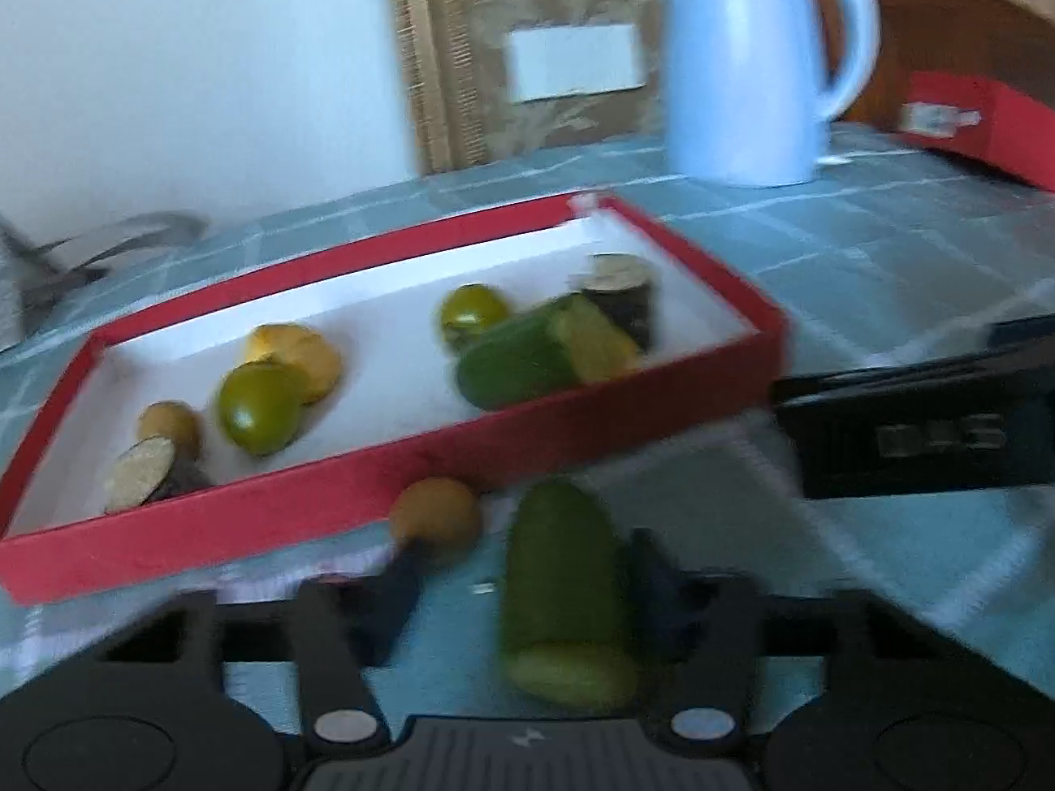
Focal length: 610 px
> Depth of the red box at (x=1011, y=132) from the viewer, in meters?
0.461
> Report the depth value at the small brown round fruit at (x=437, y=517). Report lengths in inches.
6.5
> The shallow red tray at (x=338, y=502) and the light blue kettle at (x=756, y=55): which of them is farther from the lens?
light blue kettle
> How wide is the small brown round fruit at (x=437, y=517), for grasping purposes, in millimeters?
27
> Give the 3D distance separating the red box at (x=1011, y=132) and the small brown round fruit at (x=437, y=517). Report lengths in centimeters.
71.4
